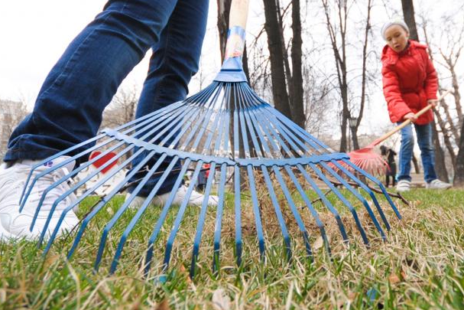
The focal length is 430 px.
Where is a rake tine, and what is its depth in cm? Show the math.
Location: (82, 153)
Edge pixels: (22, 190), (175, 104)
Size in the image = √((175 − 22)² + (190 − 104)²) = 176 px
Physical size ≈ 24.6 cm
Depth = focal length × physical size / size in the image = 430 × 24.6 / 176 = 60.1 cm
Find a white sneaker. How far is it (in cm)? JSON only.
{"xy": [10, 196], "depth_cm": 63.7}
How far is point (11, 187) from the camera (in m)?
0.638
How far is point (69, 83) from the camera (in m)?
0.648
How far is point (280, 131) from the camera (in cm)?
67.8
